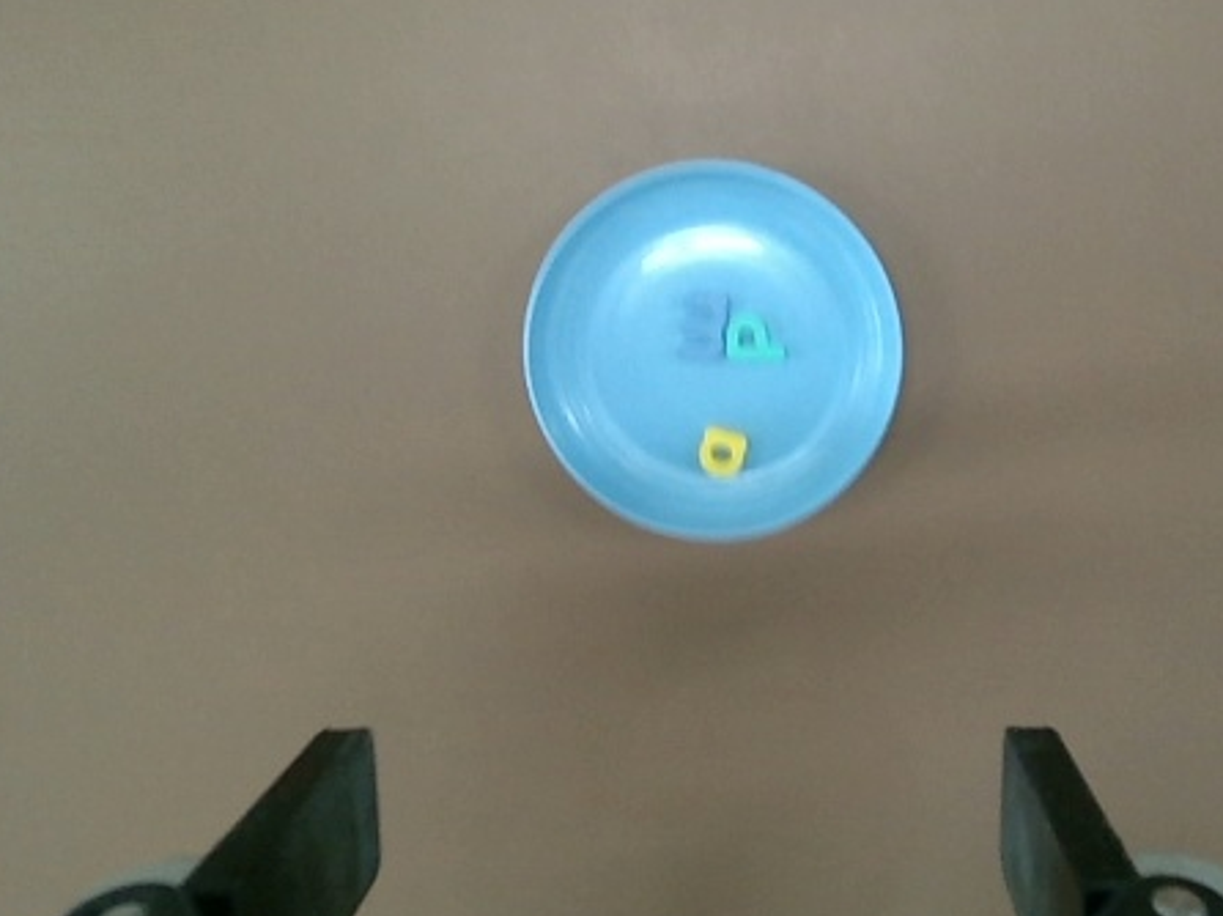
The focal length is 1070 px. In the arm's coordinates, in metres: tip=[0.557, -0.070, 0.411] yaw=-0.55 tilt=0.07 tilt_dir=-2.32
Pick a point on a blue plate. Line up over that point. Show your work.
Blue plate: pixel (711, 311)
Going straight down, the gripper lands at: (751, 347)
Error right in the picture ≈ -0.020 m
Error up in the picture ≈ 0.019 m
Picture right, in the arm's axes = (cos(yaw), sin(yaw)) = (cos(-0.55), sin(-0.55)) = (0.853, -0.523)
Picture up, in the arm's axes = (-sin(yaw), cos(yaw)) = (0.523, 0.853)
Move = error right × picture right + error up × picture up = -0.020 × (0.853, -0.523) + 0.019 × (0.523, 0.853) = (-0.007, 0.027) m
Goal = tip + move = (0.557, -0.070) + (-0.007, 0.027) = (0.550, -0.043) m
Length of the move = √((-0.007)² + 0.027²) = 0.028 m
Lined up before moving (within 0.02 m)? 0.028 ≥ 0.02, so no
